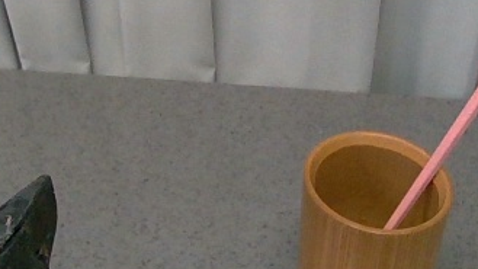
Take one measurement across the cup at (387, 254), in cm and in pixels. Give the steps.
True size ≈ 7.5 cm
Edges: (300, 249), (435, 258)
Size in the image = √((435 - 300)² + (258 - 249)²) = 135 px
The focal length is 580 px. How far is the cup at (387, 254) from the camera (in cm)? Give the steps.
Distance from the camera = focal length · true size / size in the image = 580 · 7.5 / 135 = 32.2 cm
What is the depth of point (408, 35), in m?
0.63
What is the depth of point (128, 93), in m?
0.62
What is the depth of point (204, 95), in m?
0.61
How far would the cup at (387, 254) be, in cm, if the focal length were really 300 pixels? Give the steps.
Distance from the camera = focal length · true size / size in the image = 300 · 7.5 / 135 = 16.7 cm
